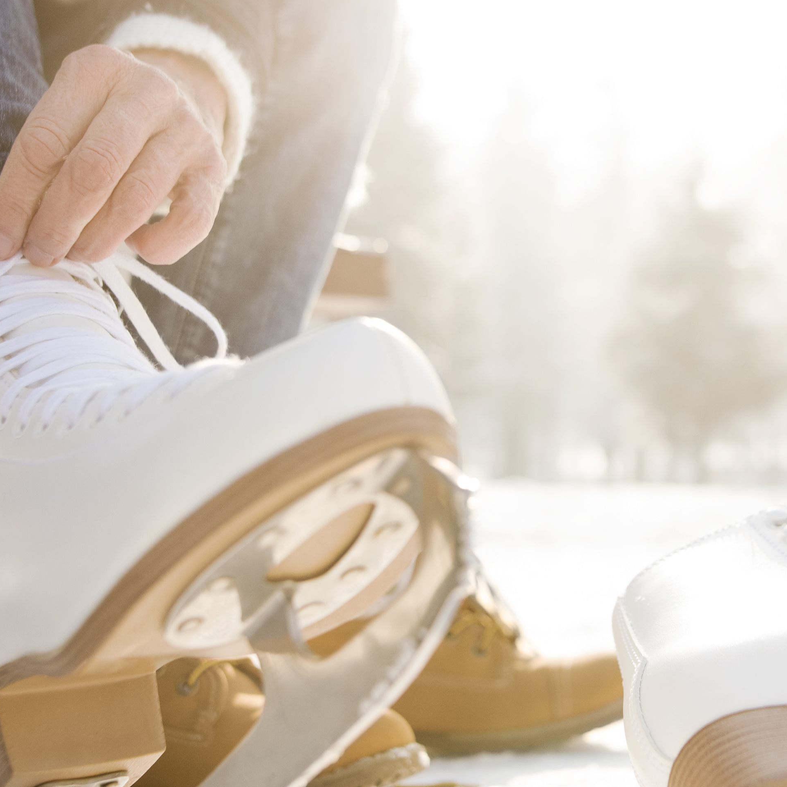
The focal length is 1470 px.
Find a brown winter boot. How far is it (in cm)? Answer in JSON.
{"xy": [226, 723], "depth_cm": 65.0}
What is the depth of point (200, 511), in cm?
42.4
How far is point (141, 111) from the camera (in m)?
0.51
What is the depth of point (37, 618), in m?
0.46
